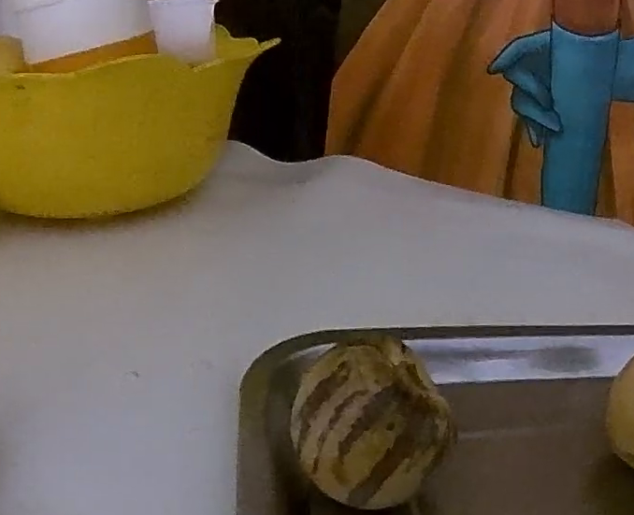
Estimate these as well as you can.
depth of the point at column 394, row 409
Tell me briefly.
The point at column 394, row 409 sits 18.1 centimeters from the camera.
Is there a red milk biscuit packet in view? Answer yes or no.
No.
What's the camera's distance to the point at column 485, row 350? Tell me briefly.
Looking through the camera, the point at column 485, row 350 is about 26.7 centimeters away.
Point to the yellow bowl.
column 93, row 136
